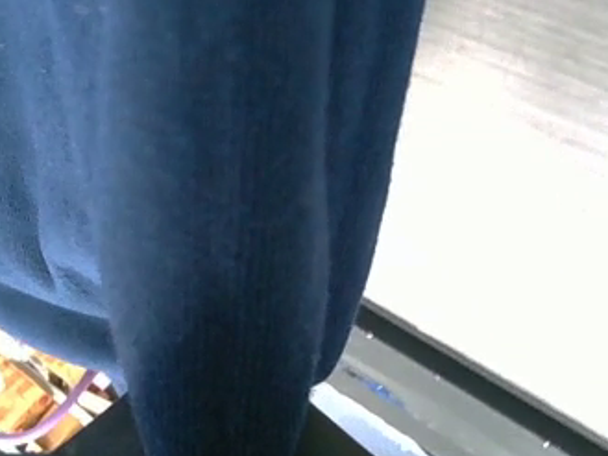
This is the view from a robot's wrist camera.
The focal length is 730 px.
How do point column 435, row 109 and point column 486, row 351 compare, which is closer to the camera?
Point column 435, row 109.
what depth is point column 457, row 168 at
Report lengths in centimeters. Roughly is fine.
21 cm.
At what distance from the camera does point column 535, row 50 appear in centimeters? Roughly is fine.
16 cm.
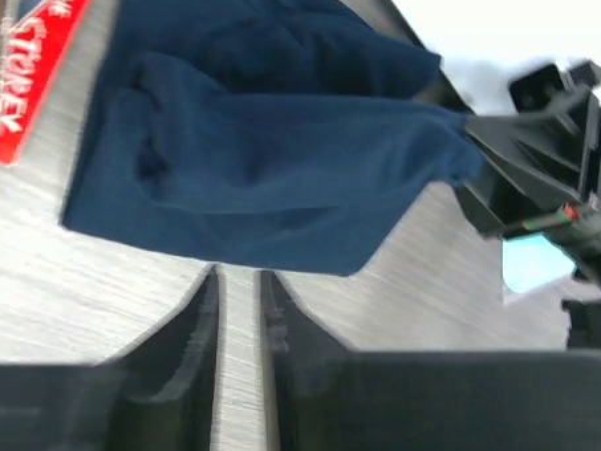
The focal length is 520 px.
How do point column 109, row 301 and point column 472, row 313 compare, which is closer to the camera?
Point column 109, row 301.
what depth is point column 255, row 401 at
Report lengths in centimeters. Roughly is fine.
47 cm.
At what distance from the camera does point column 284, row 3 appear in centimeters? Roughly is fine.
37 cm.
